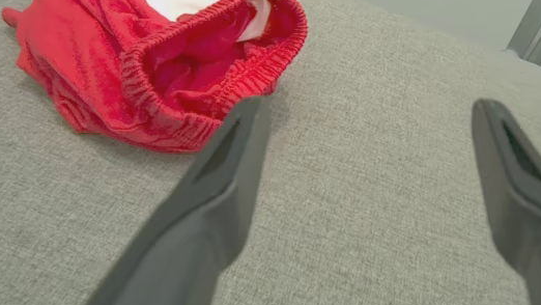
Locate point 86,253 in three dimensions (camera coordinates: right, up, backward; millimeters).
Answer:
(-75, -41, -232)

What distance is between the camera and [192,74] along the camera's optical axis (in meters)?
0.27

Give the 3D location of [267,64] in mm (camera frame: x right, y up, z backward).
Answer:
(-1, 46, -263)

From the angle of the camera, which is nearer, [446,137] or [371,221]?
[371,221]

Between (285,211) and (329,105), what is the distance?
0.293 ft

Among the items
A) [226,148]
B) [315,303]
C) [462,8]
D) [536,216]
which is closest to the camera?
[536,216]

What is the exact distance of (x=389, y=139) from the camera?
305 millimetres

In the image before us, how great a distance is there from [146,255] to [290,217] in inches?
7.20

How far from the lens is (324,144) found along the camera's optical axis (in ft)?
0.96

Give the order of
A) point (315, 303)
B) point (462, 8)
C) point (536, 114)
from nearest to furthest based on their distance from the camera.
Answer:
point (315, 303) < point (536, 114) < point (462, 8)

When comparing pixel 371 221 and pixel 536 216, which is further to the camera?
pixel 371 221

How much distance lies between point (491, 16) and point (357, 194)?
58.0 centimetres

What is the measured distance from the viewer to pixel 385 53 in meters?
0.38

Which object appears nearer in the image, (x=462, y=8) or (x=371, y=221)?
(x=371, y=221)

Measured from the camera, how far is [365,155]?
0.959 ft

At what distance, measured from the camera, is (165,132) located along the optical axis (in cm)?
24.7

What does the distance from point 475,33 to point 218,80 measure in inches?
23.94

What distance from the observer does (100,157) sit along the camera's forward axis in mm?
265

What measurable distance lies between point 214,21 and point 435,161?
0.500ft

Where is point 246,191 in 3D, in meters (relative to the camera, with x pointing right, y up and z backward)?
(-0.004, -0.007, -0.092)

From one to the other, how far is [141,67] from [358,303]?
14.0 centimetres

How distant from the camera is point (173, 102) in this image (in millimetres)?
256

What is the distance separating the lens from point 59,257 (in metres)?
0.23
